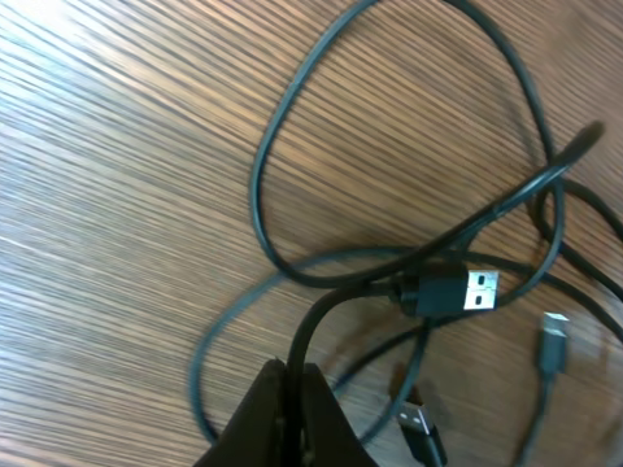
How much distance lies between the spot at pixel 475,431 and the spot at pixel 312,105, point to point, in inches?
About 5.9 inches
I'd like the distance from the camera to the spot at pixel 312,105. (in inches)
About 5.4 inches
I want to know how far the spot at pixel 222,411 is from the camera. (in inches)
About 5.9 inches
